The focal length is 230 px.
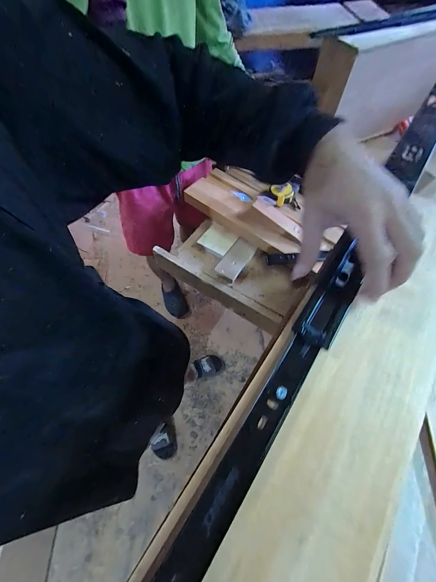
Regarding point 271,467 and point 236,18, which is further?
point 236,18

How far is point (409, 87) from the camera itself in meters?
0.836

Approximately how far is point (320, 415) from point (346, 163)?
8.51 inches

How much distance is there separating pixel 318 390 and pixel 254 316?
0.360 m

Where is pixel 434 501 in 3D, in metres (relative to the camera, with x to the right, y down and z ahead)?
(0.305, 0.295, 0.329)

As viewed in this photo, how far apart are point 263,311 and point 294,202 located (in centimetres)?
30.1

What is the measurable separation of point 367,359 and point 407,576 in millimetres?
333

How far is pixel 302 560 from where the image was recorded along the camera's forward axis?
0.145 m

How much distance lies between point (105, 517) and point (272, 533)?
113.6 centimetres

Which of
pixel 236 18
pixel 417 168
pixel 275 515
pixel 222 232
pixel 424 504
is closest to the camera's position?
pixel 275 515

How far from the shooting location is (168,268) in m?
0.638

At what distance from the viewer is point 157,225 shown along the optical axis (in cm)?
82.3

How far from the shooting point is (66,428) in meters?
0.243

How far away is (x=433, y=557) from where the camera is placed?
11.89 inches

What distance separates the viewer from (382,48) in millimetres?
614

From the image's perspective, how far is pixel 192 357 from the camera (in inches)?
46.41

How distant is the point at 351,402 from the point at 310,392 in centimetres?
3.3

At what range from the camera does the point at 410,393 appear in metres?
0.187

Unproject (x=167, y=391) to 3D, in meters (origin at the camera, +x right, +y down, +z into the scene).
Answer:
(-0.093, 0.188, 0.436)

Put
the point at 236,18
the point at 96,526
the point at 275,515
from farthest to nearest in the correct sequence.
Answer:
the point at 236,18
the point at 96,526
the point at 275,515

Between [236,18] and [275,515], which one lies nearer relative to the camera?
[275,515]

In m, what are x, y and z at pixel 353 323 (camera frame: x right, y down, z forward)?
(0.123, 0.030, 0.213)

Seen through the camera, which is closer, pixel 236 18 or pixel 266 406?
pixel 266 406
